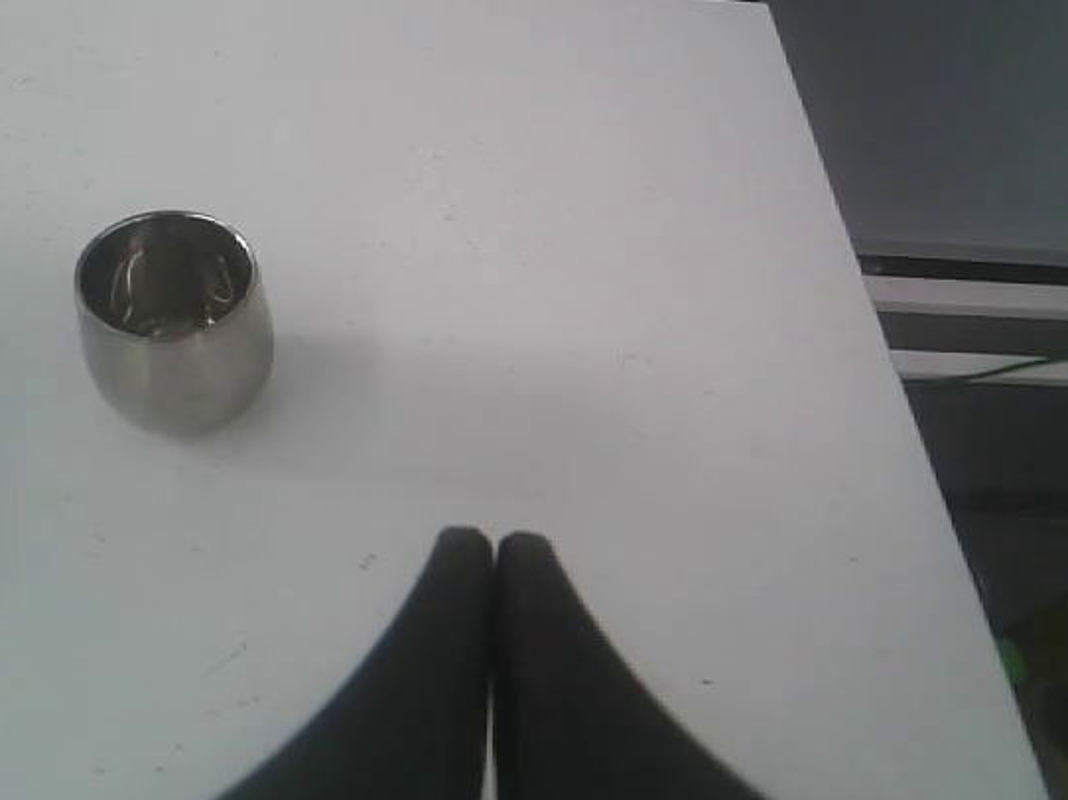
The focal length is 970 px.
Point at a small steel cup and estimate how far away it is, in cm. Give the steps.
Pixel: (168, 284)
Opposite edges: (152, 214), (196, 432)
Span in the image = √((196 - 152)² + (432 - 214)²) = 222 px
Real span ≈ 9.1 cm
Distance = focal length · real span / span in the image = 970 · 9.1 / 222 = 39.8 cm
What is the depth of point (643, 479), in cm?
43.3
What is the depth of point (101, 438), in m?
0.417
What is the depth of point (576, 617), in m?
0.096
